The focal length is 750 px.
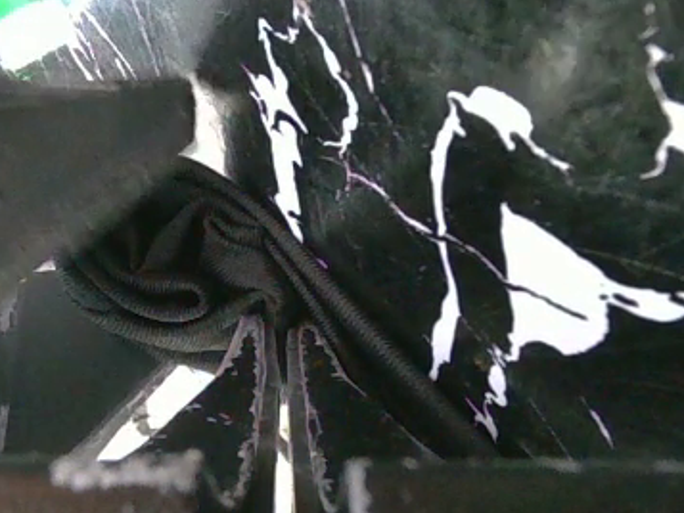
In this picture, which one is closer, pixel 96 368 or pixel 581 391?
pixel 581 391

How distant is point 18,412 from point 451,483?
150mm

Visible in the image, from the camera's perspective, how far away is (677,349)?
0.063 metres

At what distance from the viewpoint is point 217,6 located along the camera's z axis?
3.87 inches

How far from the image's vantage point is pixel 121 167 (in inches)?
4.42

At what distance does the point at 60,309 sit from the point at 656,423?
137 mm

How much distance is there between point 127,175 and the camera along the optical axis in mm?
114

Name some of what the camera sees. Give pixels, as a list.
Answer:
- tie [181,268]

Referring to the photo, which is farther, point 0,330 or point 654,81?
point 0,330

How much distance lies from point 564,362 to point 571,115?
33 millimetres

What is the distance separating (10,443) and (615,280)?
138 mm

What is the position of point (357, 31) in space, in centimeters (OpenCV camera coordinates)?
(0.1, -2.2, 7.4)

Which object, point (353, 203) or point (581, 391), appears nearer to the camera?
point (581, 391)

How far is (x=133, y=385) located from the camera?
16.1cm

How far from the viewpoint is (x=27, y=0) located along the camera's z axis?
0.691 ft

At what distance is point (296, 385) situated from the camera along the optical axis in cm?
10.6

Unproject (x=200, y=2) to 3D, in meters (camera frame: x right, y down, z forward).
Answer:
(-0.020, -0.036, 0.103)

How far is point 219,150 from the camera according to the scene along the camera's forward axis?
0.455ft
